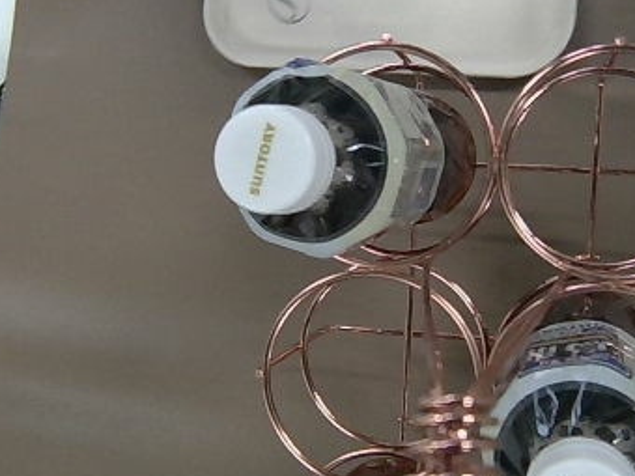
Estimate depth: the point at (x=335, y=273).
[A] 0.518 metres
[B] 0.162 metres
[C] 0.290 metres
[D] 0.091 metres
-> A
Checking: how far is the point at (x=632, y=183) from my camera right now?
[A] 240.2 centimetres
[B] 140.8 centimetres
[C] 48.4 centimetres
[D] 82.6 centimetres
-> C
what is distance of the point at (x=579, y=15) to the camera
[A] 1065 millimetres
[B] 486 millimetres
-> B
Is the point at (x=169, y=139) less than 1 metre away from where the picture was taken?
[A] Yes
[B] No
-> A
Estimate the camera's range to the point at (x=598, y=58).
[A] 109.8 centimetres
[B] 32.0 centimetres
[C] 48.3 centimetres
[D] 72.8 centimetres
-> C
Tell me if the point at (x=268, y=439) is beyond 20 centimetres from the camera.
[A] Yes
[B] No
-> A
